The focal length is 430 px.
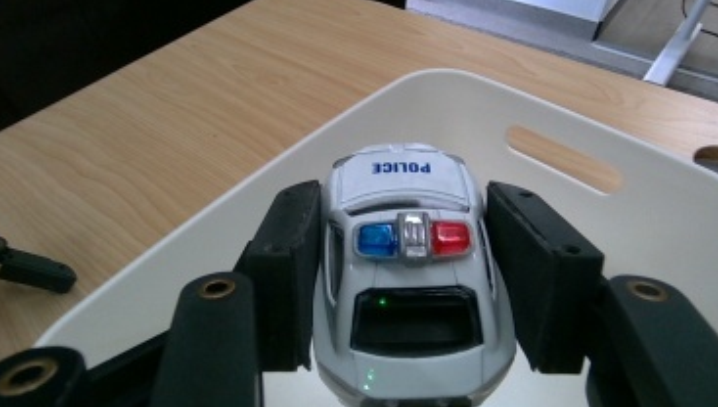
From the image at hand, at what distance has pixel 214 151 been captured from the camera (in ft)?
1.20

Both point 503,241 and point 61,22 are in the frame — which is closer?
point 503,241

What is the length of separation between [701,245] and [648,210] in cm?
2.9

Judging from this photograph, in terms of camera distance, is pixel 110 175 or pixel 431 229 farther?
pixel 110 175

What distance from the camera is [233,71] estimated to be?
1.472 ft

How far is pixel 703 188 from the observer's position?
0.656 ft

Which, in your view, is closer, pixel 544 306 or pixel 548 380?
pixel 544 306

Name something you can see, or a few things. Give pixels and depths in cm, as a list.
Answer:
- toy police car (409, 280): 8.4 cm
- white bin (636, 241): 24.1 cm

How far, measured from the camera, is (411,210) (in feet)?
0.29

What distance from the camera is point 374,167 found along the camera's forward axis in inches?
3.89

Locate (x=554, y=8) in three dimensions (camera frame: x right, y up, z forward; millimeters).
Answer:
(754, 751, 1596)

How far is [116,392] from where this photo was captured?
65mm

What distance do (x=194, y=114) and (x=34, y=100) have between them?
965 mm

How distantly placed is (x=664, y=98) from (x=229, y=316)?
0.45 m

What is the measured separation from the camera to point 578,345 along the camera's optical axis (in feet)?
0.25

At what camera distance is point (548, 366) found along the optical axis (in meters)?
0.08

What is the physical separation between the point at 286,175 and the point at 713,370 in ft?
0.64

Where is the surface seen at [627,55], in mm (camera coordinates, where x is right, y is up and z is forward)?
(972, 535, 1499)
